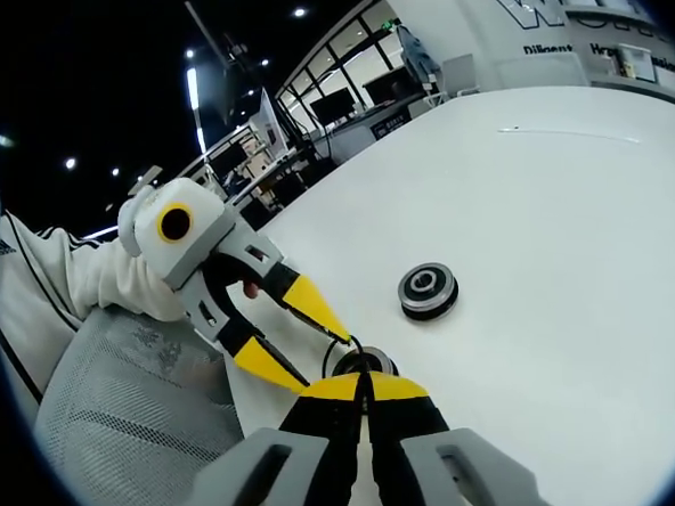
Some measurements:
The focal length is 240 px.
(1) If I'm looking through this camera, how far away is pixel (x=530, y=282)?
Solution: 4.8 inches.
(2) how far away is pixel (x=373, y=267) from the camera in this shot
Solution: 9.3 inches.
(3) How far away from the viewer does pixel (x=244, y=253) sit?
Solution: 6.5 inches.
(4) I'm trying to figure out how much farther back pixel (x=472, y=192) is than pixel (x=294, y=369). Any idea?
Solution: 4.3 inches.
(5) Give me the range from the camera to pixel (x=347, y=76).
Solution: 137.0 inches.
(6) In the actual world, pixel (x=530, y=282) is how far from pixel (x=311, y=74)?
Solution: 211.7 inches.
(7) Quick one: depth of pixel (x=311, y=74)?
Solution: 156.0 inches.
